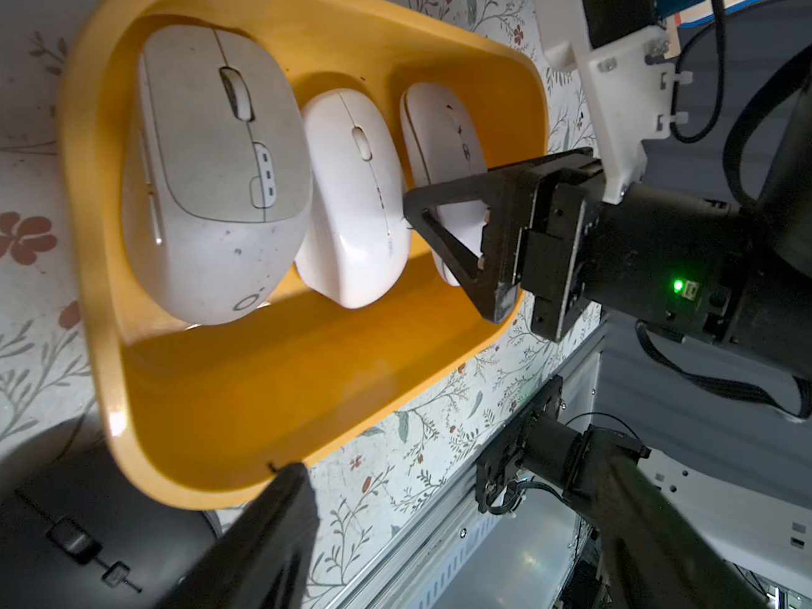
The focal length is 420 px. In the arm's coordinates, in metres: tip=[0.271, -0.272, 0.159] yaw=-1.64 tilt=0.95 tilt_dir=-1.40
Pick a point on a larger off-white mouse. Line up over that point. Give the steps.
Larger off-white mouse: pixel (215, 175)
Spot straight below the gripper: (180, 316)
Gap right in the picture: about 0.002 m
Gap up in the picture: about 0.057 m
Picture right, in the arm's axes = (cos(yaw), sin(yaw)) = (cos(-1.64), sin(-1.64)) = (-0.069, -0.998)
Picture up, in the arm's axes = (-sin(yaw), cos(yaw)) = (0.998, -0.069)
Move = gap right * picture right + gap up * picture up = 0.002 * (-0.069, -0.998) + 0.057 * (0.998, -0.069) = (0.057, -0.006) m
Target = tip + move = (0.271, -0.272) + (0.057, -0.006) = (0.328, -0.278) m
Distance to move = sqrt(0.057^2 + (-0.006)^2) = 0.057 m
Lined up before moving (within 0.02 m)? 0.057 >= 0.02, so no
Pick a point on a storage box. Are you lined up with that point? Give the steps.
Storage box: pixel (242, 388)
Spot straight below the gripper: (180, 316)
Gap right in the picture: about 0.010 m
Gap up in the picture: about -0.028 m
Picture right, in the arm's axes = (cos(yaw), sin(yaw)) = (cos(-1.64), sin(-1.64)) = (-0.069, -0.998)
Picture up, in the arm's axes = (-sin(yaw), cos(yaw)) = (0.998, -0.069)
Move = gap right * picture right + gap up * picture up = 0.010 * (-0.069, -0.998) + (-0.028) * (0.998, -0.069) = (-0.029, -0.008) m
Target = tip + move = (0.271, -0.272) + (-0.029, -0.008) = (0.242, -0.280) m
Distance to move = sqrt((-0.029)^2 + (-0.008)^2) = 0.030 m
Lined up (within 0.02 m)? 0.030 >= 0.02, so no
